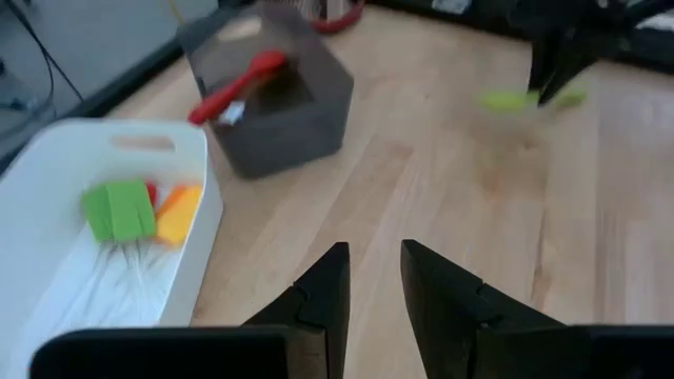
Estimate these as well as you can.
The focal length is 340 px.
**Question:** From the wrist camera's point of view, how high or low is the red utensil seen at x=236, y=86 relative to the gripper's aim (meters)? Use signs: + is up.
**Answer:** 0.040

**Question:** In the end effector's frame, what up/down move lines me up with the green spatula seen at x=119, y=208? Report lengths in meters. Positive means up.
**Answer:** -0.056

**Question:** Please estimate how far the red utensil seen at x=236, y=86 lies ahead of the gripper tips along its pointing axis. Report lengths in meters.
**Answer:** 0.257

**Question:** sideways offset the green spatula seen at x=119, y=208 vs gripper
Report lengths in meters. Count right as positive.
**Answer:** -0.199

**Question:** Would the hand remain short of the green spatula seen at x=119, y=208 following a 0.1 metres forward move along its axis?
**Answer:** yes

